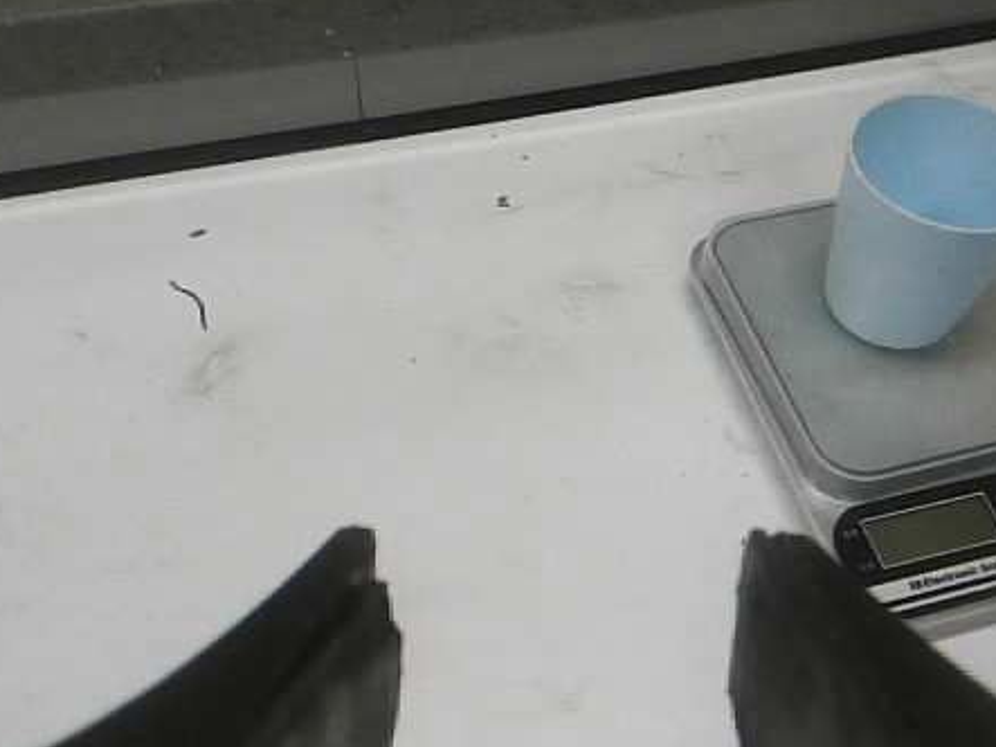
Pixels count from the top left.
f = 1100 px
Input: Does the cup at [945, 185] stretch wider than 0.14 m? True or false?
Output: false
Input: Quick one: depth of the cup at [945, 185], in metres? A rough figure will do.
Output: Its depth is about 0.45 m.
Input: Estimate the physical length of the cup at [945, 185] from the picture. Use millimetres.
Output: My estimate is 99 mm.
